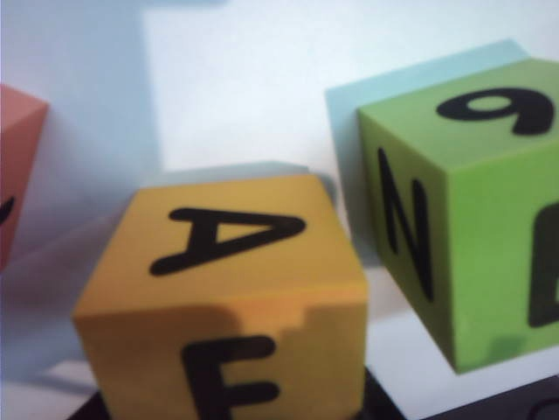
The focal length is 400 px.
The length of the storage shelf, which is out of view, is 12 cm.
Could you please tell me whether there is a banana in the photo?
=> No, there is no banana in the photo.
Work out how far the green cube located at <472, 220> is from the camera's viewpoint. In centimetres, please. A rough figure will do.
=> About 7 centimetres
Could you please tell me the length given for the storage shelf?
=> The storage shelf's length is given as 12 cm.
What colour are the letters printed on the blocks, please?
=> Black
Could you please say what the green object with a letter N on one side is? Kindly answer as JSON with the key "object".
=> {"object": "toy letter block"}
